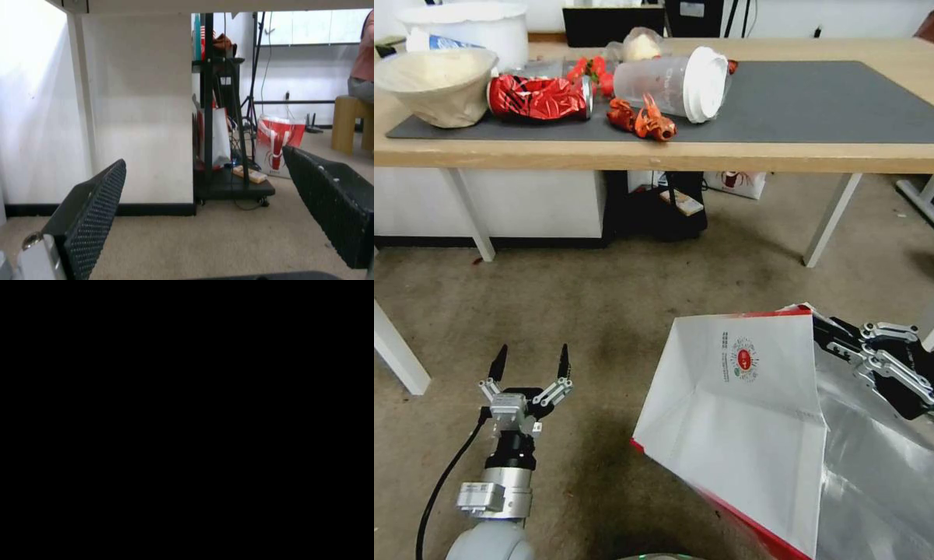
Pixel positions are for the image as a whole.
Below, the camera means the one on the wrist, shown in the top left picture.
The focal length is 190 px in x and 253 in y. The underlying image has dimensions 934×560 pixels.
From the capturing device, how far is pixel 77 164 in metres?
0.924

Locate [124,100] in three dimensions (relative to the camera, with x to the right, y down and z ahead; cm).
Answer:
(-28.3, -14.8, 85.4)

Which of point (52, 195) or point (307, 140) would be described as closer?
point (52, 195)

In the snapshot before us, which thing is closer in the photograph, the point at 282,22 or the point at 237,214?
the point at 237,214

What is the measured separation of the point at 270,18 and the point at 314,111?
4.117 ft

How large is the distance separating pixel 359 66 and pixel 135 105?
194.7cm

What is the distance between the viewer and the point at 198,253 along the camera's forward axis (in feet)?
2.319

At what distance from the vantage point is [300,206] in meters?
1.007

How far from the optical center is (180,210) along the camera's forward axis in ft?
3.065

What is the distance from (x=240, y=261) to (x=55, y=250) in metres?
0.710

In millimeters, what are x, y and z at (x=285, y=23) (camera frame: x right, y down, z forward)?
(1256, -1170, 2425)

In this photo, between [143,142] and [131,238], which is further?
[143,142]

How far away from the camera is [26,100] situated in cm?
86.8

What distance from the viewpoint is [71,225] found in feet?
0.228

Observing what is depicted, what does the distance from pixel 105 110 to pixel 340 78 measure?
3.386m

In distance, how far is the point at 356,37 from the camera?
2.442m

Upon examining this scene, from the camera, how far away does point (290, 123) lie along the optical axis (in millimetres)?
1269
